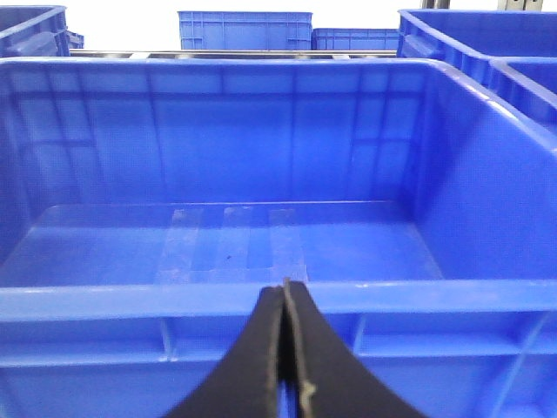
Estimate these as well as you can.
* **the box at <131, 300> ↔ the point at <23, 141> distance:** 33.8 centimeters
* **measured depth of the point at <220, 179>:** 45.0 centimeters
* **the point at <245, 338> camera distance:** 8.6 centimeters
